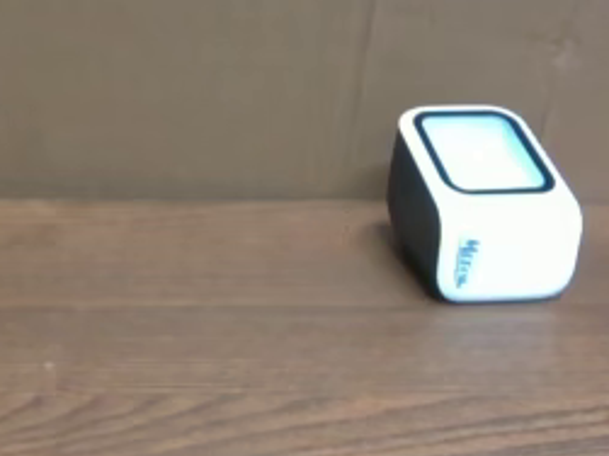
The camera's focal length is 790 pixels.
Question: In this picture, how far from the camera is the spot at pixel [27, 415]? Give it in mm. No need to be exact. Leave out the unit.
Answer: 358

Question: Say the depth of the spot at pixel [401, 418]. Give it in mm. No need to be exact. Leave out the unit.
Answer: 395

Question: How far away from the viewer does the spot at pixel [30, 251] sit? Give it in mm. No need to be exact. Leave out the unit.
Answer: 506

